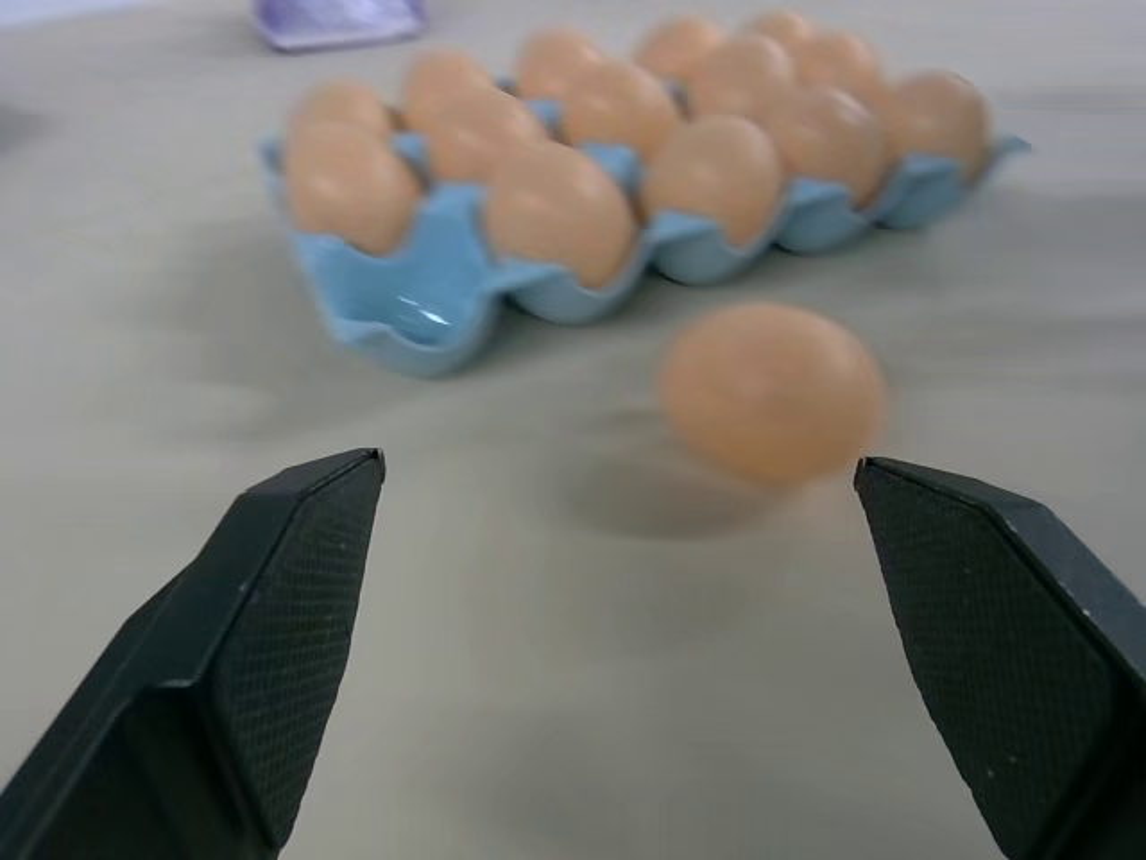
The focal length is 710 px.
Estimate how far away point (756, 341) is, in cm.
16.2
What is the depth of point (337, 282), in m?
0.205
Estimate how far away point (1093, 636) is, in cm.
6.0
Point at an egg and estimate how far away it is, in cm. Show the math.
Position in the image: (555, 206)
Edges: (488, 183), (635, 240)
Size in pixels = sqrt((635 - 488)^2 + (240 - 183)^2) = 158 px
True size: about 4.7 cm
Distance = focal length * true size / size in pixels = 710 * 4.7 / 158 = 21.1 cm
